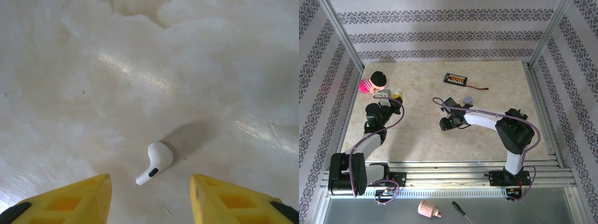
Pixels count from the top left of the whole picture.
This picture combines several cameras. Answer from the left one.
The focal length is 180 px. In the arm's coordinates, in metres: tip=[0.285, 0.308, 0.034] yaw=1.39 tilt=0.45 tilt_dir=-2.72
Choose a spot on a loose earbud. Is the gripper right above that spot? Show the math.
Loose earbud: pixel (156, 163)
Going straight down, the gripper lands at: (160, 165)
Offset right in the image ≈ -0.002 m
Offset up in the image ≈ 0.001 m
Image right, in the arm's axes = (cos(yaw), sin(yaw)) = (cos(1.39), sin(1.39)) = (0.180, 0.984)
Image up, in the arm's axes = (-sin(yaw), cos(yaw)) = (-0.984, 0.180)
Move = offset right × image right + offset up × image up = -0.002 × (0.180, 0.984) + 0.001 × (-0.984, 0.180) = (-0.001, -0.002) m
Target = tip + move = (0.285, 0.308) + (-0.001, -0.002) = (0.284, 0.306) m
Length of the move = √((-0.001)² + (-0.002)²) = 0.002 m
Lined up (within 0.02 m)? 0.002 < 0.02, so yes
